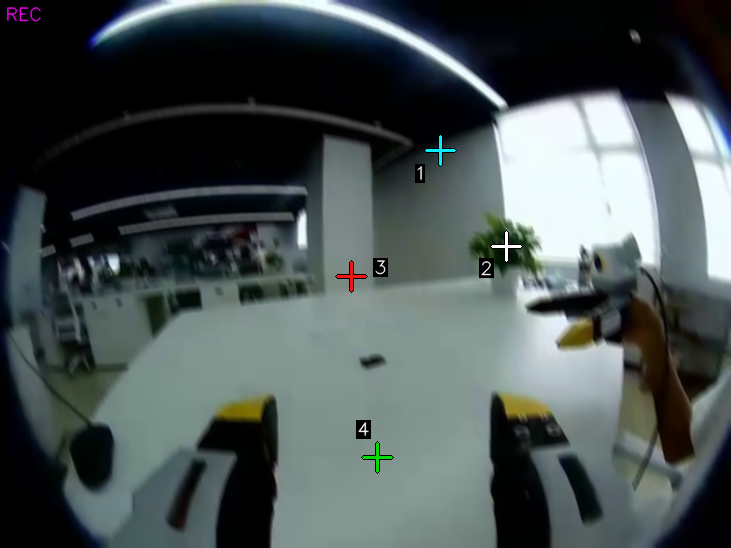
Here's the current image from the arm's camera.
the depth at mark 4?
0.2 meters
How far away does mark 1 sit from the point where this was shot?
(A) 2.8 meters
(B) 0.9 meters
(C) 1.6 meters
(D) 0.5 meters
(A)
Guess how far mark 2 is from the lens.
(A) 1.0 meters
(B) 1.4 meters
(A)
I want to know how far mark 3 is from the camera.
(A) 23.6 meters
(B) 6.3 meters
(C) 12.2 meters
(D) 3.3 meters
(D)
